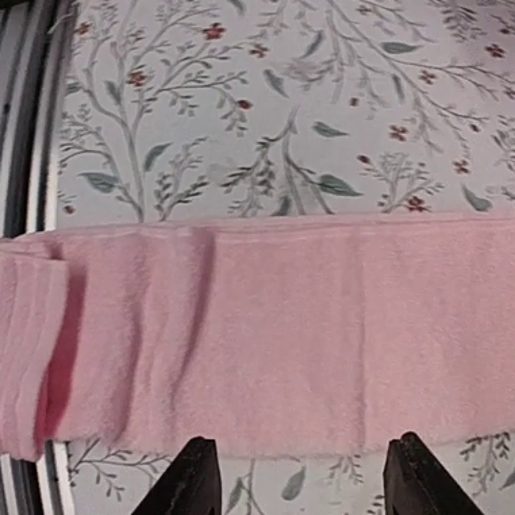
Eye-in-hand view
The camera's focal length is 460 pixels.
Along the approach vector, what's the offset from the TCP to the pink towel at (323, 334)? 171 mm
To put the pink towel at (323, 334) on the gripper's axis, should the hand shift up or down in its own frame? down
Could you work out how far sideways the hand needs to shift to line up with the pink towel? 17 mm right
